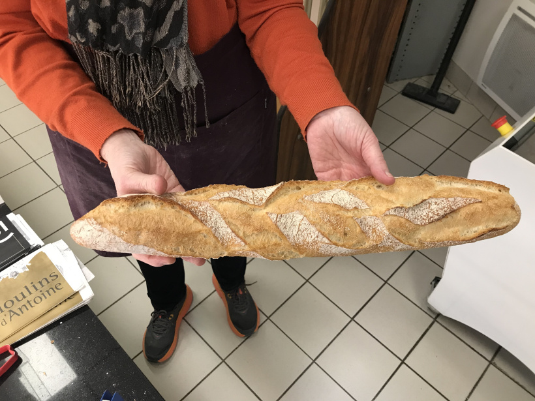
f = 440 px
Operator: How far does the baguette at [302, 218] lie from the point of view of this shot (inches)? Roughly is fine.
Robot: 24
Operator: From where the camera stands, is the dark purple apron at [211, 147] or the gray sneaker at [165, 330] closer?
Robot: dark purple apron
